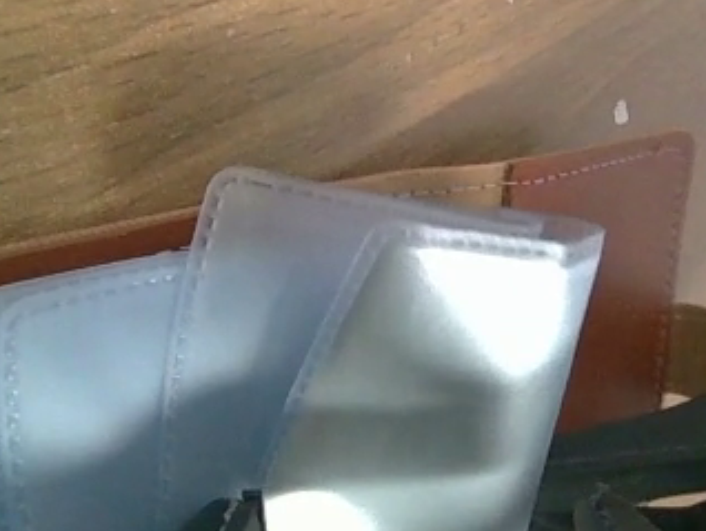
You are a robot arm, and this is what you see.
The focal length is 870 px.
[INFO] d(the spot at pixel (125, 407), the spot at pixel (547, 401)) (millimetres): 52
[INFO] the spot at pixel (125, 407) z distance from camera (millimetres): 84
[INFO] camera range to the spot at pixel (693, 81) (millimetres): 211
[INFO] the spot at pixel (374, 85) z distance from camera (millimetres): 116
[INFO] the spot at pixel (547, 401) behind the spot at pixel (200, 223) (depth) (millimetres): 22
